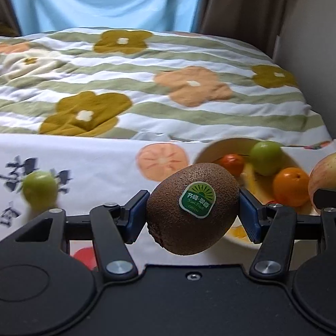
A straight line from the loose green fruit at x=40, y=189 to the brown kiwi at x=193, y=207 would be 0.240 m long.
A gripper closing on the brown kiwi at x=193, y=207 needs an opening of about 0.055 m.
The distance between the camera and the white printed cloth at x=97, y=167 comes out to 0.354 m.
